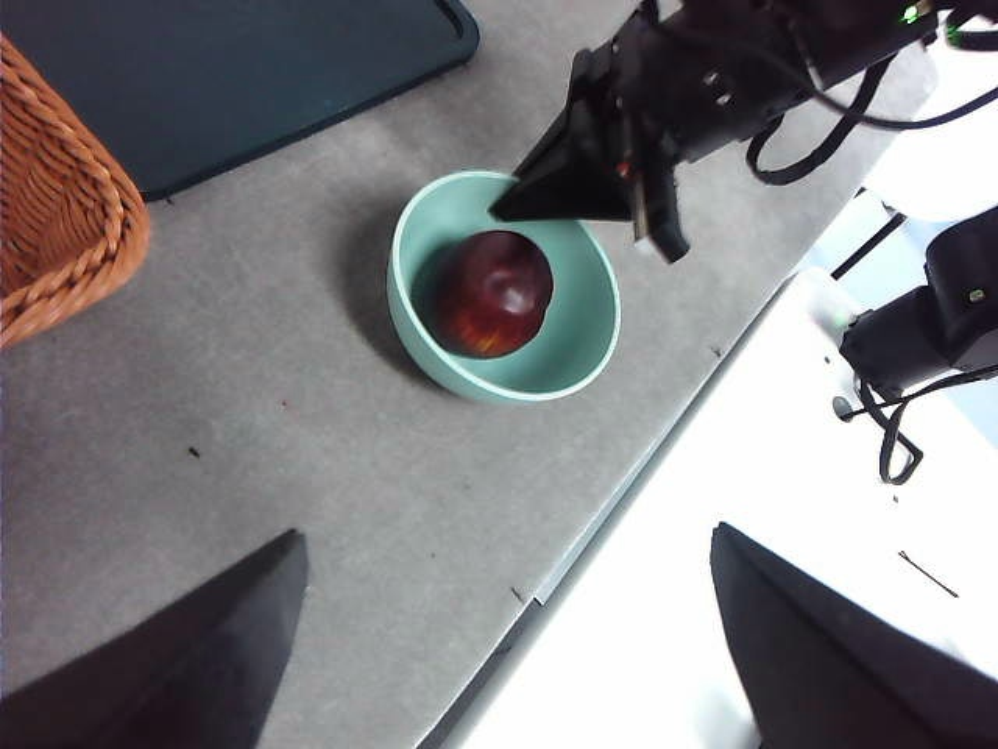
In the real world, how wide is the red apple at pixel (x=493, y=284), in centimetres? About 5.6 cm.
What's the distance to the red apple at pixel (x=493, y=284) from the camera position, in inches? About 13.0 in.
